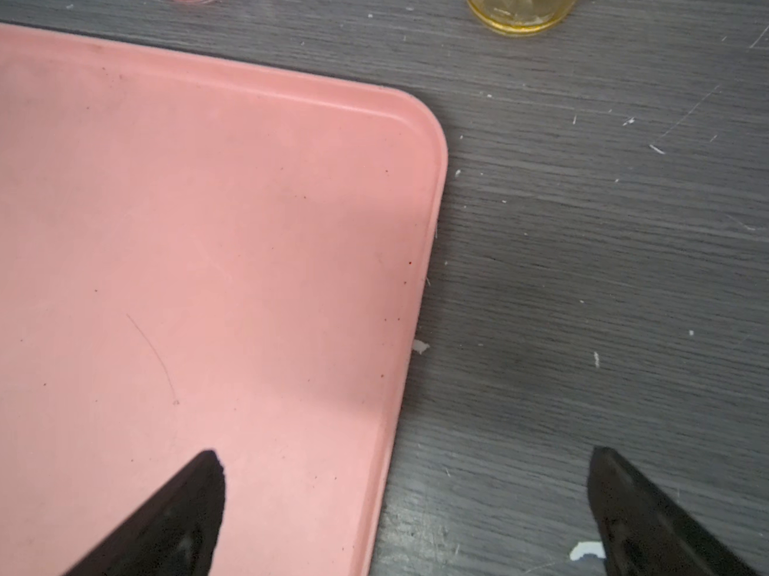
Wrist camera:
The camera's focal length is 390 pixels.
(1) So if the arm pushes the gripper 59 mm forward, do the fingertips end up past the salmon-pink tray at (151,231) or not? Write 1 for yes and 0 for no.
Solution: 0
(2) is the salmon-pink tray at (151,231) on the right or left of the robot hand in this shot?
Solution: Left.
